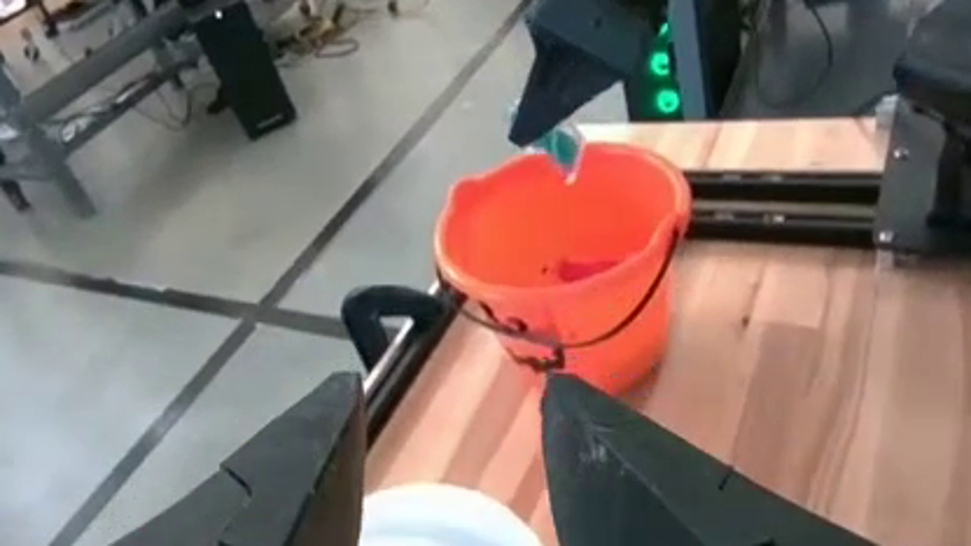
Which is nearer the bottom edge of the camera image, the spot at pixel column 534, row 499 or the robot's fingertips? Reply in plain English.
The spot at pixel column 534, row 499 is nearer the bottom of the camera image than the robot's fingertips.
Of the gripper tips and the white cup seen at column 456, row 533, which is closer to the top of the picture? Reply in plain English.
The gripper tips are nearer the top of the picture than the white cup seen at column 456, row 533.
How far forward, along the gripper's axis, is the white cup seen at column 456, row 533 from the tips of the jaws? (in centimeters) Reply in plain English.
Projected onto the approach axis, the distance from the fingertips to the white cup seen at column 456, row 533 comes to 22.8 centimeters.
